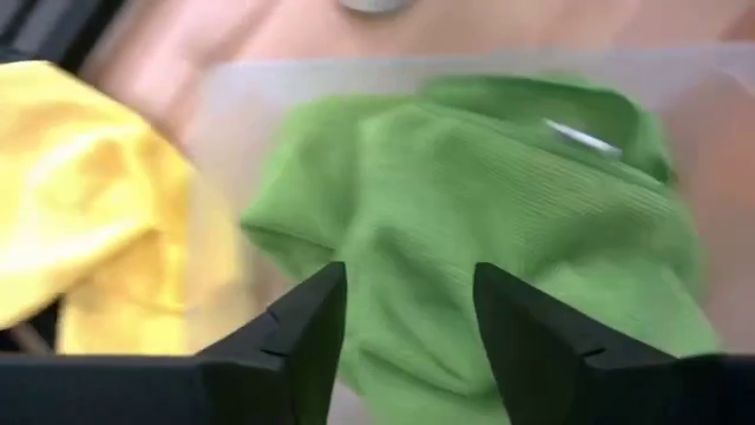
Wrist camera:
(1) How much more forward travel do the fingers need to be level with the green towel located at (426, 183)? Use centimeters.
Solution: 6.5cm
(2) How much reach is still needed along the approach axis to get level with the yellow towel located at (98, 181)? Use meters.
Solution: 0.147m
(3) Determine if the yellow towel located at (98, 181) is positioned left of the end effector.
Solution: yes
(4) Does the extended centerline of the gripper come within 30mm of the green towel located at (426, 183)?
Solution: yes
